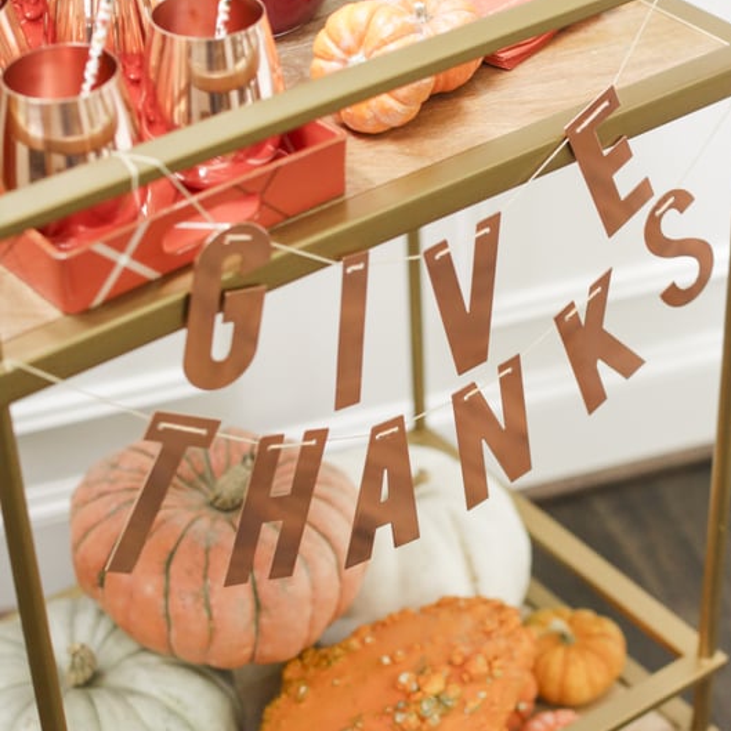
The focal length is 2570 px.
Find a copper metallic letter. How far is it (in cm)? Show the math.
Location: (231, 307)
Edge pixels: (209, 390), (241, 225)
Size in the image = sqrt((241 - 209)^2 + (390 - 225)^2) = 168 px
Real size ≈ 10.9 cm
Depth = focal length * real size / size in the image = 2570 * 10.9 / 168 = 166.7 cm
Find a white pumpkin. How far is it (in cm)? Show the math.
Location: (441, 545)
Edge pixels: (319, 641), (516, 505)
Size in the image = sqrt((516 - 319)^2 + (641 - 505)^2) = 239 px
Real size ≈ 21.7 cm
Depth = focal length * real size / size in the image = 2570 * 21.7 / 239 = 233.3 cm
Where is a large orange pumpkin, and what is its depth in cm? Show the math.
Location: (203, 550)
Edge pixels: (71, 523), (357, 590)
Size in the image = sqrt((357 - 71)^2 + (590 - 523)^2) = 294 px
Real size ≈ 24.4 cm
Depth = focal length * real size / size in the image = 2570 * 24.4 / 294 = 213.3 cm
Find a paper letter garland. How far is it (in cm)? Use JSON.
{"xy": [464, 350], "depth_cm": 177.2}
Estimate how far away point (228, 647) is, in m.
2.131
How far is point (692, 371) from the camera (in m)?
2.771
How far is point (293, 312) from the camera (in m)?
2.499
